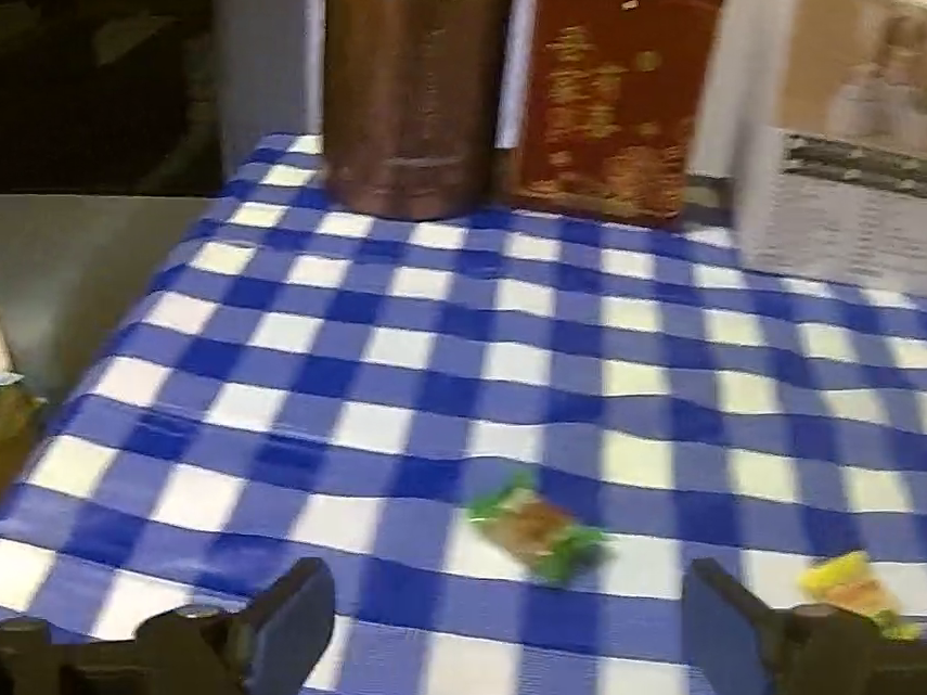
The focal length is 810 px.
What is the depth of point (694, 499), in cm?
31.2
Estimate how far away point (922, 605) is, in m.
0.275
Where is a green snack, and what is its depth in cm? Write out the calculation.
Location: (533, 529)
Edge pixels: (484, 494), (587, 570)
Size in the image = sqrt((587 - 484)**2 + (570 - 494)**2) = 128 px
Physical size ~ 4.6 cm
Depth = focal length * physical size / size in the image = 810 * 4.6 / 128 = 29.1 cm
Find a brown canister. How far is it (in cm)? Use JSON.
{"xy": [421, 51], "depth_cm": 41.8}
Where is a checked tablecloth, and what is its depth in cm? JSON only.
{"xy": [640, 363], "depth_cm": 38.1}
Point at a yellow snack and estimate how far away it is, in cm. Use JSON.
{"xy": [854, 582], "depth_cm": 27.2}
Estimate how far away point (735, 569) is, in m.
0.285
